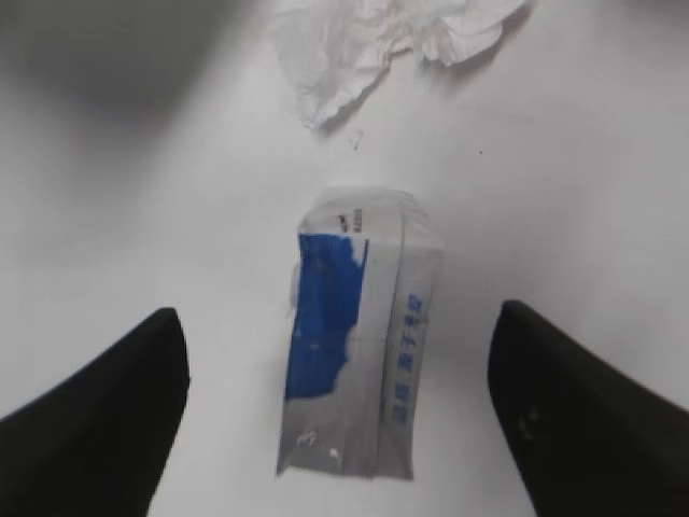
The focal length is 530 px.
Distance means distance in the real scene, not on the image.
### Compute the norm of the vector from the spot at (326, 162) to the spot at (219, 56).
approx. 6.2cm

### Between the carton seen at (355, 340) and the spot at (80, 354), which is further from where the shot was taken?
the spot at (80, 354)

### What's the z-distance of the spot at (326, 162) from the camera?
approx. 22.3cm

